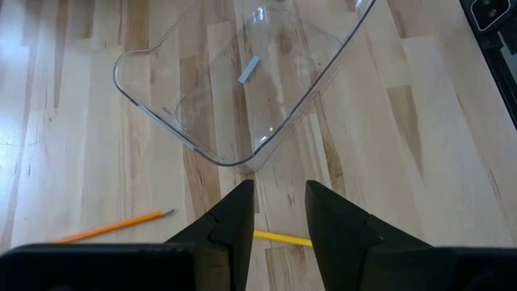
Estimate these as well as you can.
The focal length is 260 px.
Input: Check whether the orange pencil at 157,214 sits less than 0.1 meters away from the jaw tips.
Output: No
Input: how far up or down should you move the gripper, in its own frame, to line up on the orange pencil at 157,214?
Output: 0.128 meters down
